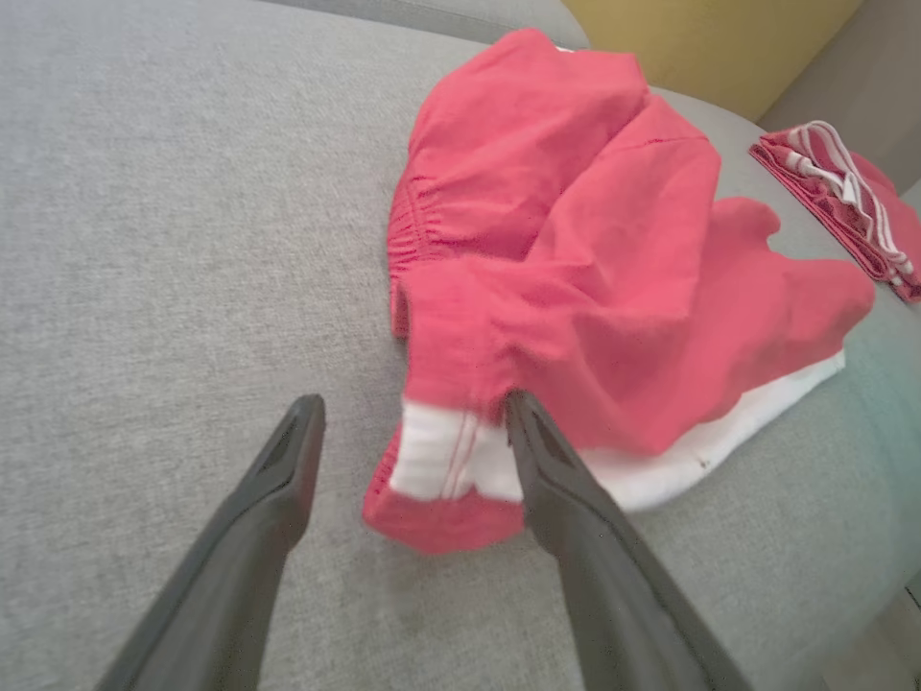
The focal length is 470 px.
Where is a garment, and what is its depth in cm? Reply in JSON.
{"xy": [595, 250], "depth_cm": 16.8}
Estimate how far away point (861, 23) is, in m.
0.656
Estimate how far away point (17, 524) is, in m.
0.108
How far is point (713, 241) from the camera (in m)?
0.236
